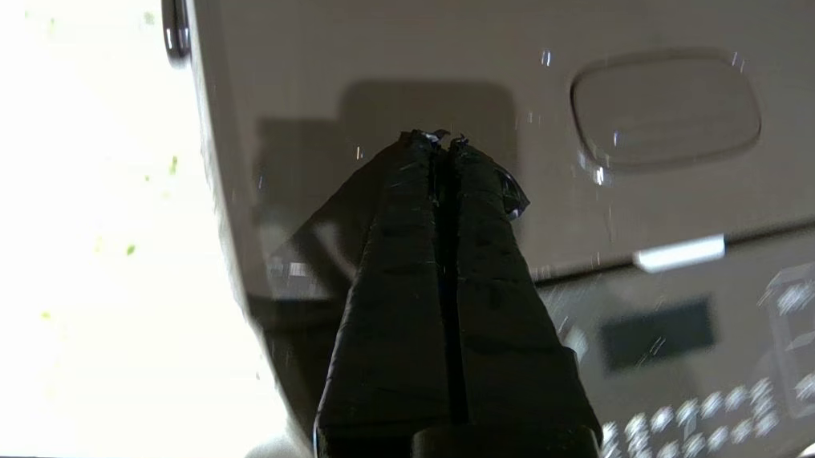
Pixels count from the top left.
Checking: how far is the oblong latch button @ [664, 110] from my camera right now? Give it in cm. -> 16.3cm.
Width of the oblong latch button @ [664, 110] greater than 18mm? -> Yes.
